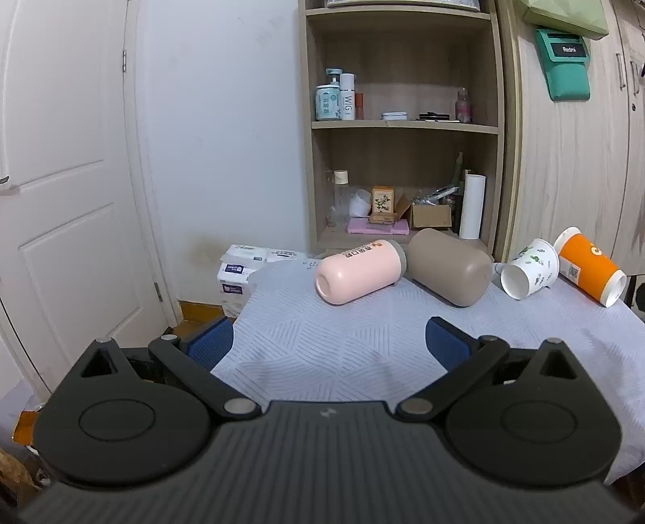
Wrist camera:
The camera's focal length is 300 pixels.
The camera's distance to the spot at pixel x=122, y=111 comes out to 95.1 cm.
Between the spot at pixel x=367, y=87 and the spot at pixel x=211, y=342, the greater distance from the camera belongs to the spot at pixel x=367, y=87.
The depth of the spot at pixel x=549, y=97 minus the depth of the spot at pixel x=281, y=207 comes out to -67.0 cm.
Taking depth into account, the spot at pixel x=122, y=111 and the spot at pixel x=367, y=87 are 99.5 cm apart.
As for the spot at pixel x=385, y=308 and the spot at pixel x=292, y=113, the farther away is the spot at pixel x=292, y=113.
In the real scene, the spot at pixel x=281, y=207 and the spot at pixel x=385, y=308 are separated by 85.8 cm, point to point.
